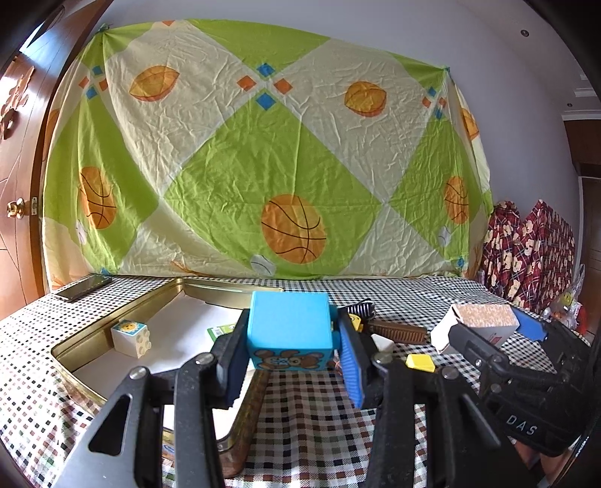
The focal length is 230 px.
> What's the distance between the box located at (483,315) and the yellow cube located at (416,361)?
10.1 cm
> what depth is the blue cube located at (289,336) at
9.5 cm
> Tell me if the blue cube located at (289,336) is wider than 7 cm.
No
